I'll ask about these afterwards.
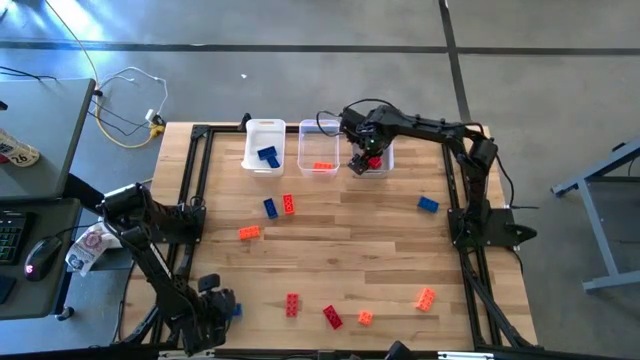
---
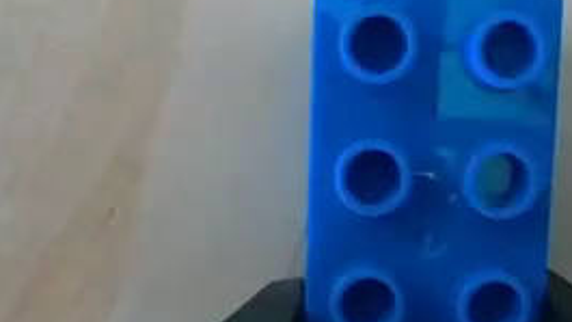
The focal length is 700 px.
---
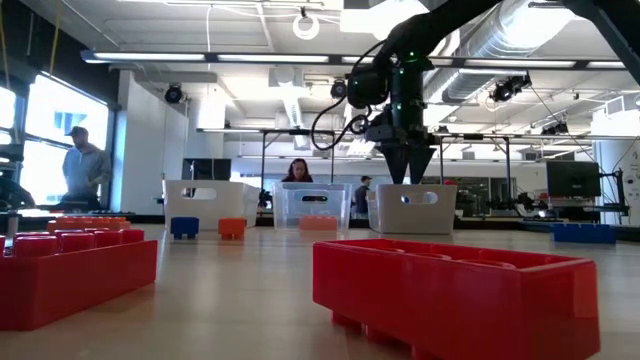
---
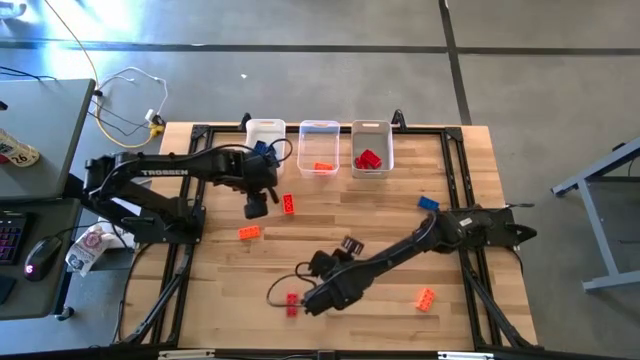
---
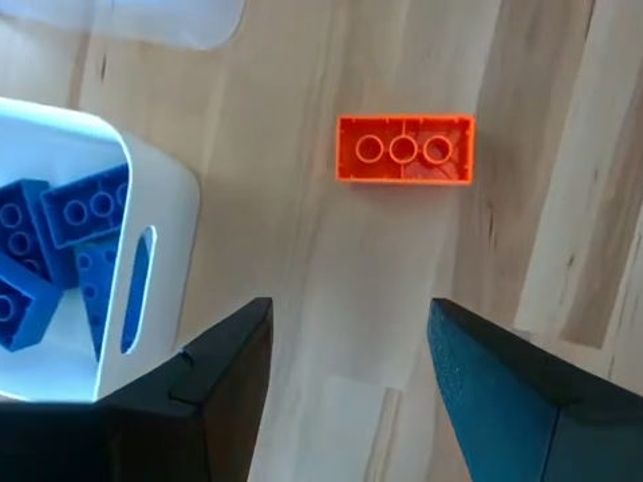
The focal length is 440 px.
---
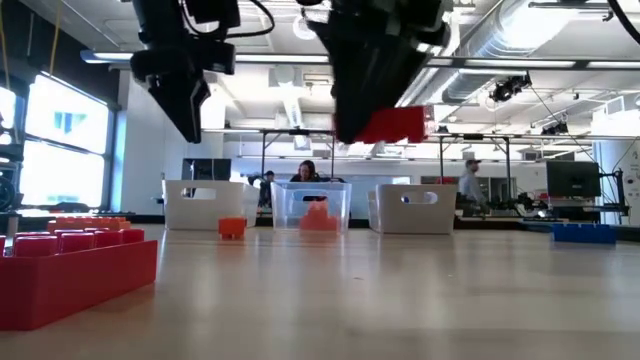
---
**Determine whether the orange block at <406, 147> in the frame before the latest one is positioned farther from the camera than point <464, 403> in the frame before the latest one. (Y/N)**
Y

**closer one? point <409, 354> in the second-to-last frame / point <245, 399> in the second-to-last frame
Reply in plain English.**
Point <245, 399> in the second-to-last frame is closer to the camera.

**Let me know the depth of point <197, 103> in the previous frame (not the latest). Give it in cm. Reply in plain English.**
The depth is 24.4 cm.

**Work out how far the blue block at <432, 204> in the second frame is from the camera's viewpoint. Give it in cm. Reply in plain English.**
Roughly 8.6 cm.

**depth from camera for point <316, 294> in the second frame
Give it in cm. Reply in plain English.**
8.8 cm from the camera.

